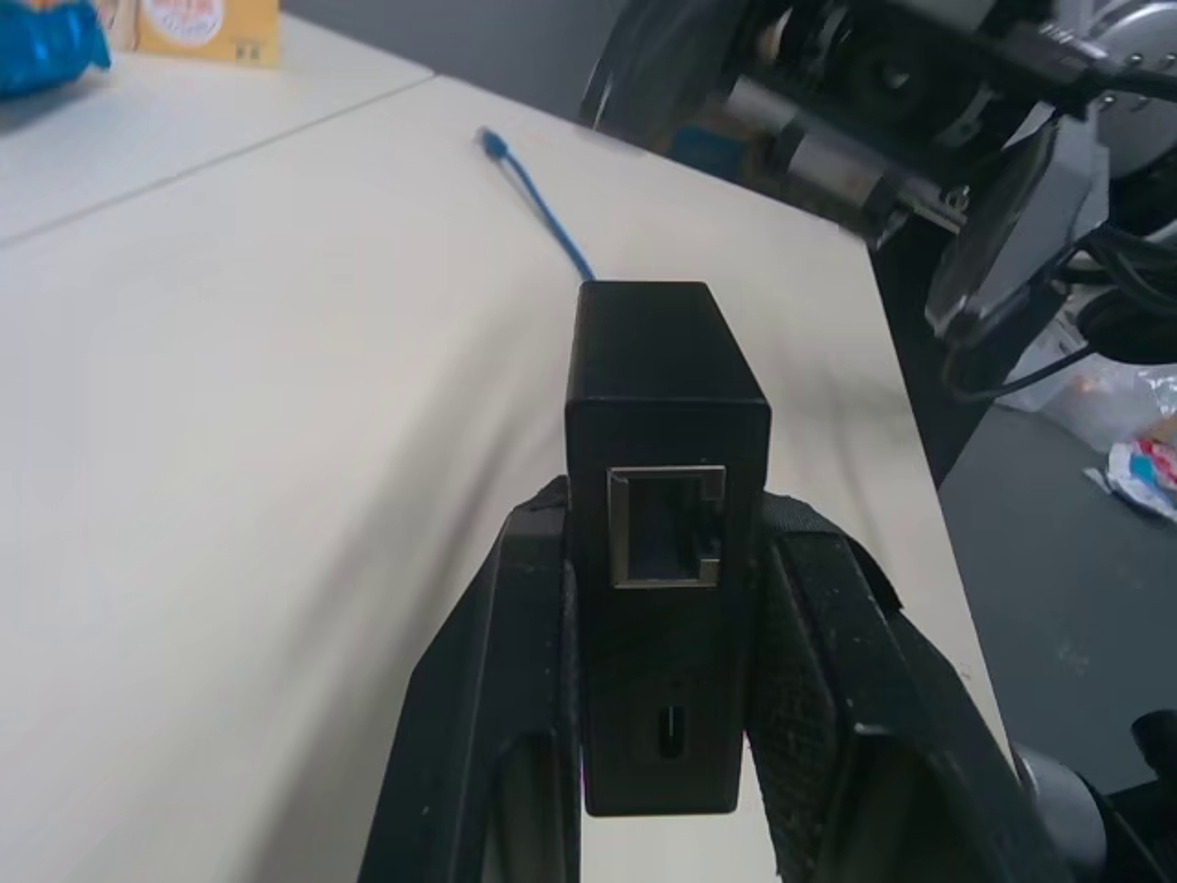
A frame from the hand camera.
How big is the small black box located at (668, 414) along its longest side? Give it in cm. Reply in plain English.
End to end, the small black box located at (668, 414) spans about 7.2 cm.

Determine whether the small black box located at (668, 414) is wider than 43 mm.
No

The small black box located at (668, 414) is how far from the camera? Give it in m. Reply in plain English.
The small black box located at (668, 414) appears at a camera distance of 0.072 m.

